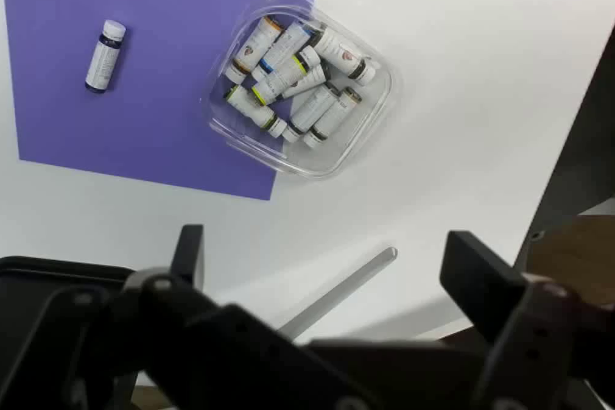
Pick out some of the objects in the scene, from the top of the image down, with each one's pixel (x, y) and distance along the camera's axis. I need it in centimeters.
1. small labeled vial: [267, 30]; 46.3 cm
2. small labeled vial: [297, 35]; 46.3 cm
3. small labeled vial: [333, 47]; 46.6 cm
4. small labeled vial: [105, 58]; 48.5 cm
5. small labeled vial: [318, 75]; 48.1 cm
6. small labeled vial: [266, 91]; 47.8 cm
7. small labeled vial: [325, 95]; 49.7 cm
8. small labeled vial: [237, 96]; 49.7 cm
9. small labeled vial: [349, 98]; 50.0 cm

